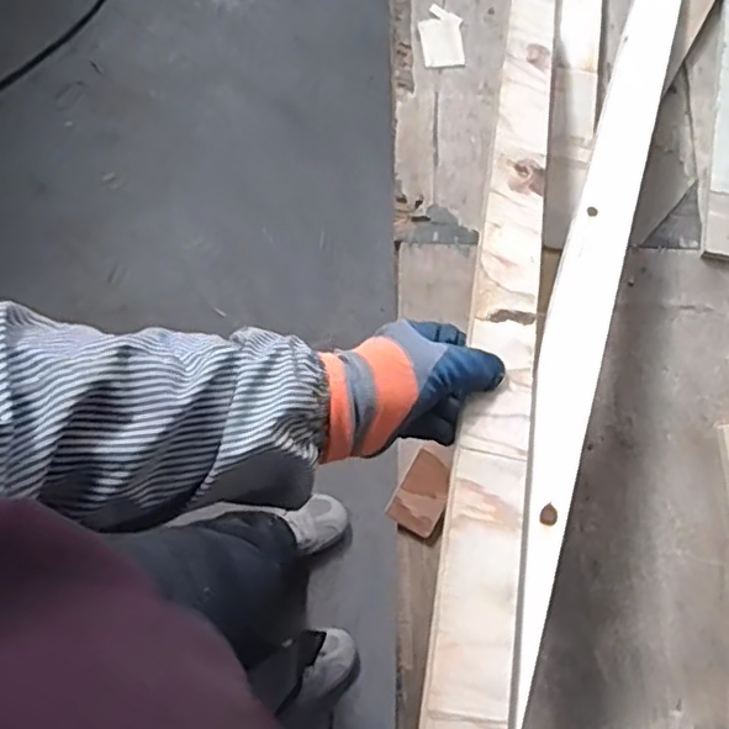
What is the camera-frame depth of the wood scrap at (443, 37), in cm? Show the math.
Edges: (437, 5), (437, 70)
Physical size across the view ≈ 7.1 cm
Size in pixels = 70 - 5 = 65 px
Focal length ≈ 740 px
Depth = focal length * physical size / size in pixels = 740 * 7.1 / 65 = 80.8 cm
